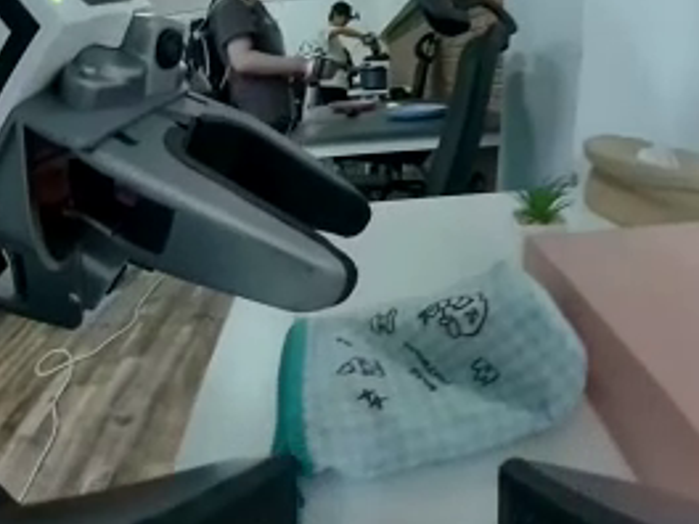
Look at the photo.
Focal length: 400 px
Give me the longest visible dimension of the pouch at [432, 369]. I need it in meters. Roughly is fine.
0.17 meters
